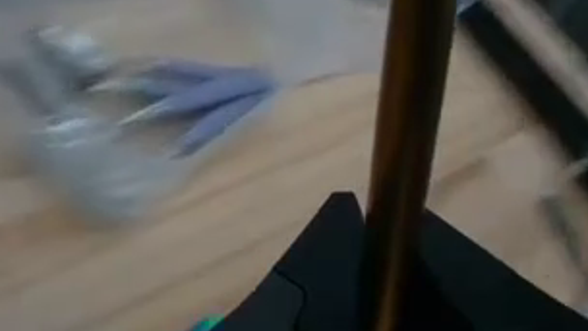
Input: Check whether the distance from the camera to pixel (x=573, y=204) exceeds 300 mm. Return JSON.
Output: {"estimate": true}
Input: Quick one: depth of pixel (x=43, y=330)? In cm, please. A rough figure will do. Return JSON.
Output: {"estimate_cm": 30}
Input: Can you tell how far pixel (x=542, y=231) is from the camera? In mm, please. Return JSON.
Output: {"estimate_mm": 537}
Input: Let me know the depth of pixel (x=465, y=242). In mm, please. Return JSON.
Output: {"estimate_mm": 84}
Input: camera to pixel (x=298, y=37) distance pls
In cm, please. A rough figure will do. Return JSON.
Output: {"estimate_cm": 52}
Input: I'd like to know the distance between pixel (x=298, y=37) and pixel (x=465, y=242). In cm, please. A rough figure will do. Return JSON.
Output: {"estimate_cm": 45}
